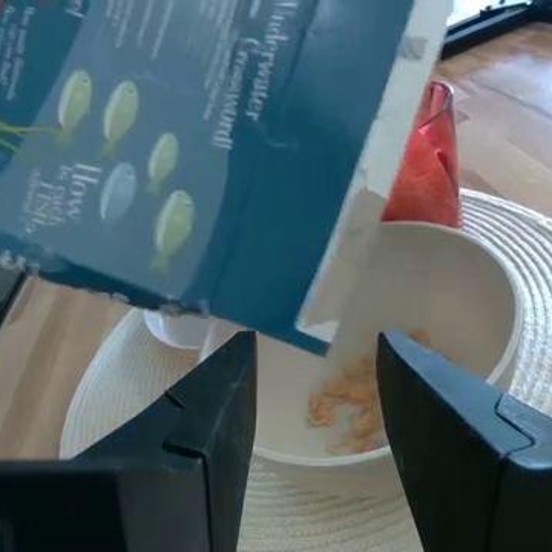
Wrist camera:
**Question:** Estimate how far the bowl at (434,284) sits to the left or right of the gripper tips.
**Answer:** Right 68 millimetres.

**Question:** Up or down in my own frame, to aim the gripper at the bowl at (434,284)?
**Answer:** Down.

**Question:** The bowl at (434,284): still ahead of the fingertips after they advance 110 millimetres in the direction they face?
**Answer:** Yes.

